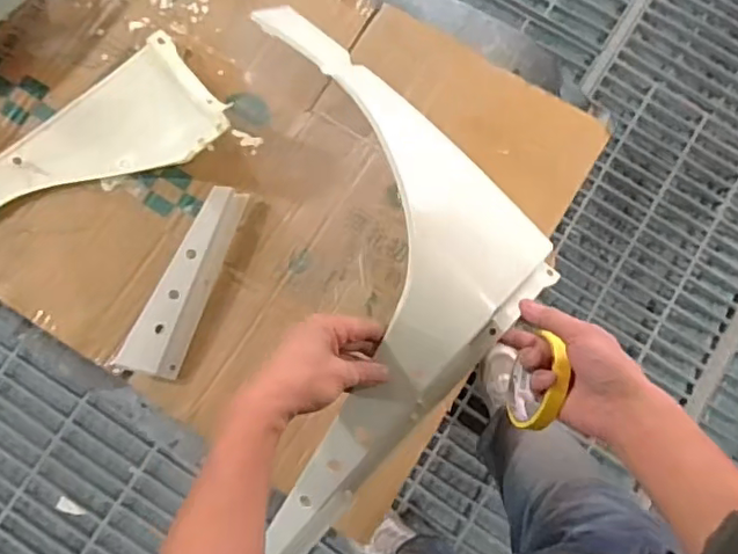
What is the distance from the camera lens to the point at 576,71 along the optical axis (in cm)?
151.3

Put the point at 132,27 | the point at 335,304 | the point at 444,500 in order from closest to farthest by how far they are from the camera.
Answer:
the point at 335,304
the point at 132,27
the point at 444,500

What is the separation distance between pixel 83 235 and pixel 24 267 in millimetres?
78

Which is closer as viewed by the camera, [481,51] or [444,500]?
[481,51]

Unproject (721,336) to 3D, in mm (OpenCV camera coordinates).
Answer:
(748, 127, 1393)

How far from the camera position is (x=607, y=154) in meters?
1.472

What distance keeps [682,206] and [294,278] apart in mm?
1026

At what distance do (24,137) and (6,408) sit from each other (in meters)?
0.828

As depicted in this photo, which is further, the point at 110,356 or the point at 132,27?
the point at 132,27

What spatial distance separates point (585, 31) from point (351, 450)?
1262 millimetres

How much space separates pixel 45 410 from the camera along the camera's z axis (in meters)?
1.489

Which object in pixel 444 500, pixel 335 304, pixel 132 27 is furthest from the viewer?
pixel 444 500

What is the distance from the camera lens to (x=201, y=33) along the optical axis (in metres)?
0.904

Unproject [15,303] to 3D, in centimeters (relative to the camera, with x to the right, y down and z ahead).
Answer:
(-43.2, 3.2, 83.6)

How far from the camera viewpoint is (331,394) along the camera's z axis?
0.520m

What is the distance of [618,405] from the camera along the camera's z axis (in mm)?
487

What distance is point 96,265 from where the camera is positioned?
845 mm

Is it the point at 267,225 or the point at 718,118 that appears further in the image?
the point at 718,118

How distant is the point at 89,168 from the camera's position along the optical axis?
867 millimetres

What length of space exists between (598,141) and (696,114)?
834mm

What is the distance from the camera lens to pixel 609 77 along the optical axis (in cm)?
149.0

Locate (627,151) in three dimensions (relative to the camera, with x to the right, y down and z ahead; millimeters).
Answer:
(588, -286, 1491)

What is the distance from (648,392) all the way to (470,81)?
1.677 feet
